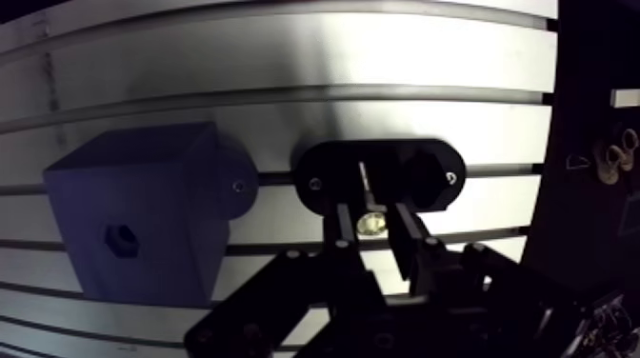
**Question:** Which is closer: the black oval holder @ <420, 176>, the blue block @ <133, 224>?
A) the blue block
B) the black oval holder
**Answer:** A)

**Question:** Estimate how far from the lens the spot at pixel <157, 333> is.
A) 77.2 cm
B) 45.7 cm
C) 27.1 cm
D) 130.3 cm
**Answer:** C)

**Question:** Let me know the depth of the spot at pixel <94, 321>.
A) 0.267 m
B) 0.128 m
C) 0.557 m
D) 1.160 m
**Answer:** A)

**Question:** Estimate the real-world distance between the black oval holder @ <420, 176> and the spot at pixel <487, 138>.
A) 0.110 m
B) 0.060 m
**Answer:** B)

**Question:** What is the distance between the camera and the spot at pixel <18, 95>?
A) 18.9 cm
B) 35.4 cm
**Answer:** A)

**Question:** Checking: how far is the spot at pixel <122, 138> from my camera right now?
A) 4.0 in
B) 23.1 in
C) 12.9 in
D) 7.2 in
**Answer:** D)

